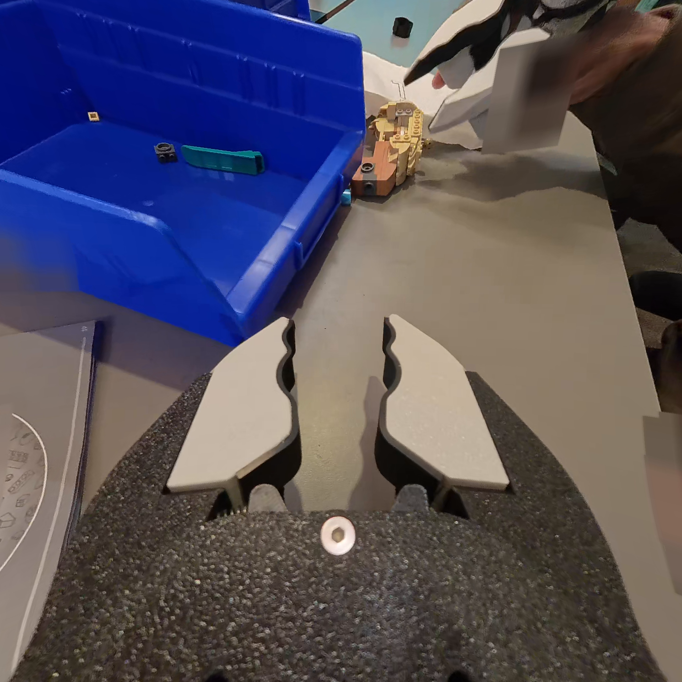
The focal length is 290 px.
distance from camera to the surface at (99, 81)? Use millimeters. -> 263mm.
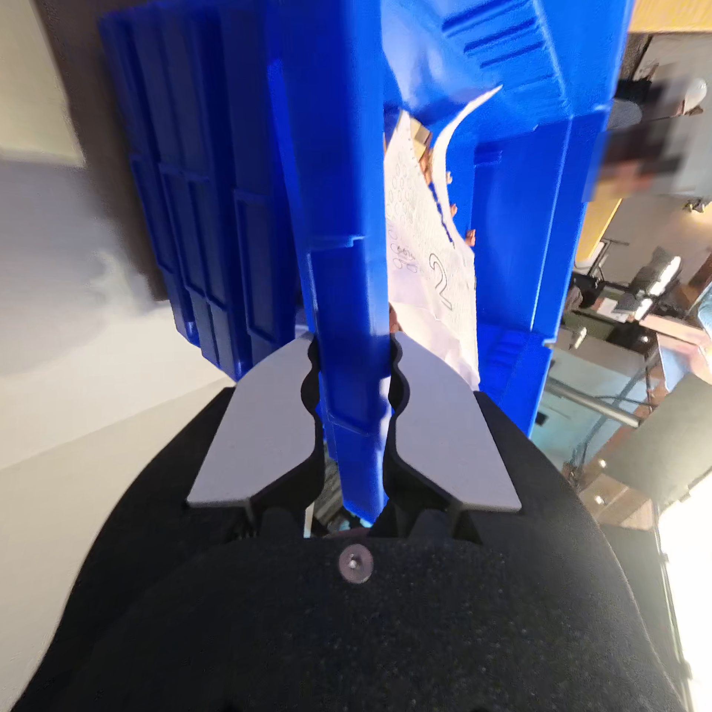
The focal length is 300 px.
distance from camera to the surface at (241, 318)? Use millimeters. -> 205mm.
